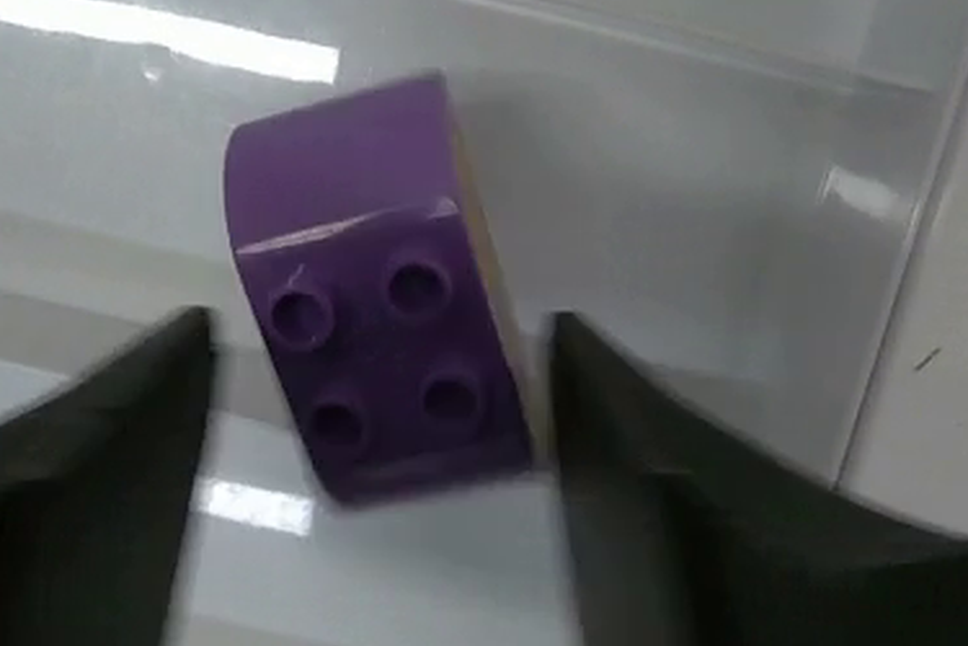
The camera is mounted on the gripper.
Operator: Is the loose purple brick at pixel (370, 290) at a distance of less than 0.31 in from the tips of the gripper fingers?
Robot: No.
